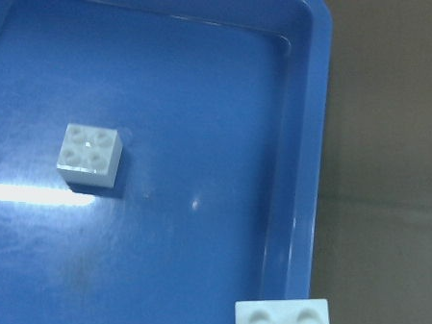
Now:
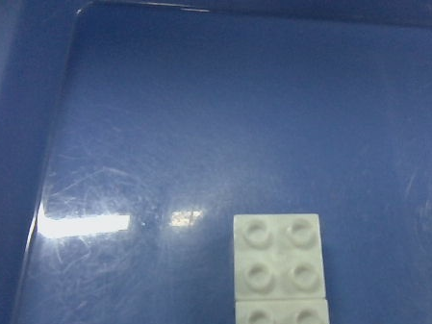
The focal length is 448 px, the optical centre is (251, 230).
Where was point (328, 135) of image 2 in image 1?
[153, 86]
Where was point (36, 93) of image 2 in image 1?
out of view
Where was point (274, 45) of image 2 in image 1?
[137, 28]
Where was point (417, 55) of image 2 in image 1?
[229, 47]
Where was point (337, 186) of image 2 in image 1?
[149, 116]
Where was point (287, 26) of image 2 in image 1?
[149, 17]
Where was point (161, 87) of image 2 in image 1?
[57, 44]
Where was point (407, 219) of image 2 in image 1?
[186, 142]
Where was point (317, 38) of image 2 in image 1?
[167, 28]
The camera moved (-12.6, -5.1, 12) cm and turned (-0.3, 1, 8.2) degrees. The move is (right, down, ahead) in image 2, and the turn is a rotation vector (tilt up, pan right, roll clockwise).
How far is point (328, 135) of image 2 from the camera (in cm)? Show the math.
Same point in image 1: (153, 86)
Lens distortion: small
Corrected for the turn = (153, 86) rotated by (0.3, -1, -8.2) degrees = (125, 99)
Shift in x = 125 − 328 = -203 px
Pixels from centre = 125 − 251 = -126 px
Depth = (focal length × move right − pixels from centre × move ahead) ÷ shift = (448 × (-12.6) − (-126) × 12) ÷ (-203) = (-5644.8 − (-1512)) ÷ (-203) = -4132.8 ÷ (-203) = 20.4 cm
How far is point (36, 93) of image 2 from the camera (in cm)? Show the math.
Same point in image 1: out of view, so can't triangulate
Depth by eye ≈ 18.7 cm
